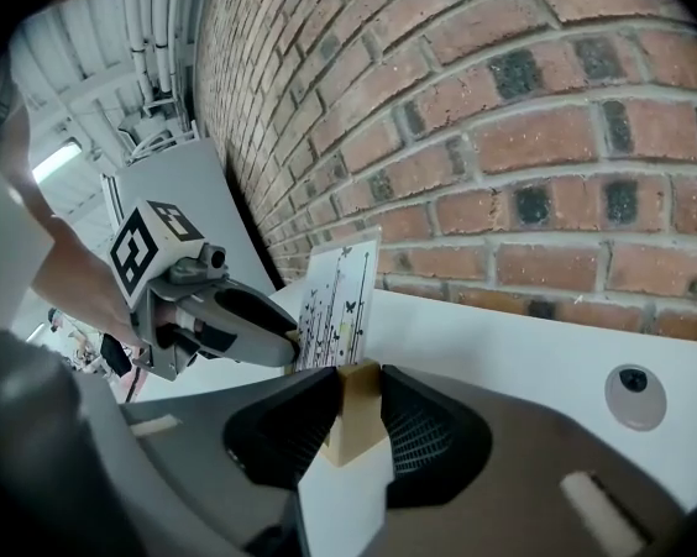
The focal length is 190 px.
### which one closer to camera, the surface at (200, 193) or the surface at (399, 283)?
surface at (399, 283)

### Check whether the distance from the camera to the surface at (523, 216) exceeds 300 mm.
Nope

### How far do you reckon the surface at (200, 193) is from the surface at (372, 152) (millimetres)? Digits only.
765

